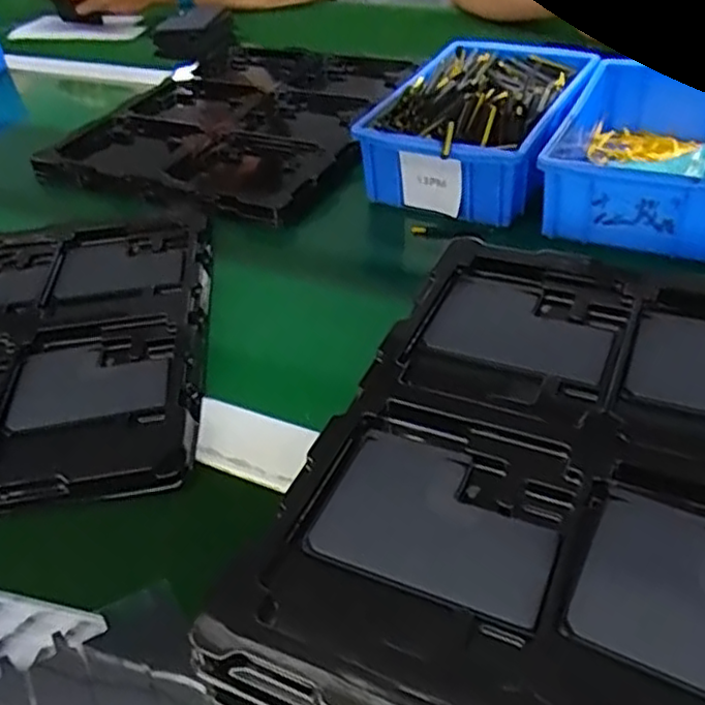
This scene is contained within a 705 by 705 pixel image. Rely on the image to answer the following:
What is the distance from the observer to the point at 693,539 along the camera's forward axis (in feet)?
0.878

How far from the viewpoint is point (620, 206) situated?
485mm

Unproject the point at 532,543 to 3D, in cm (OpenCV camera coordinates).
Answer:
(6.9, 7.3, 27.4)

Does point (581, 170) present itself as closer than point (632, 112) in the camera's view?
Yes

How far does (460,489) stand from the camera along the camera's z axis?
0.295 m

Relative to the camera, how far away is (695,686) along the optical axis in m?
0.229

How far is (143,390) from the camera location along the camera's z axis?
424 millimetres

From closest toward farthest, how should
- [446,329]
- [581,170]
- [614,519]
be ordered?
[614,519] → [446,329] → [581,170]

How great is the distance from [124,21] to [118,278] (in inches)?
30.98

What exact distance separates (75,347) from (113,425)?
78mm

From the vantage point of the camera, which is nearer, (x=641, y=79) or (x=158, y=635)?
(x=158, y=635)

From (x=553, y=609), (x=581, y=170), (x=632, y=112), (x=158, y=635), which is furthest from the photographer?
(x=632, y=112)

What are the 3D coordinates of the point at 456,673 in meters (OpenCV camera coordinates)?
(0.034, 0.105, 0.234)

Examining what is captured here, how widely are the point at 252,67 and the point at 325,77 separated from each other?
0.405ft

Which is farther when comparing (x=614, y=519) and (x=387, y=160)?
(x=387, y=160)

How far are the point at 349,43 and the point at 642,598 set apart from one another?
40.01 inches

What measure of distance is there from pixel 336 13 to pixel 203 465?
902 mm

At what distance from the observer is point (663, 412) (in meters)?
0.321

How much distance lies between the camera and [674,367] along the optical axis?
0.344 meters

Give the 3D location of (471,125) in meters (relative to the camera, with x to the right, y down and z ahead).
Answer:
(0.089, -0.169, 0.531)

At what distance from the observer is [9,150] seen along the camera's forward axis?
894 mm

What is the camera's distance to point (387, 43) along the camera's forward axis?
110.6cm

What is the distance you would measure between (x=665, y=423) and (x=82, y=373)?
0.324 m
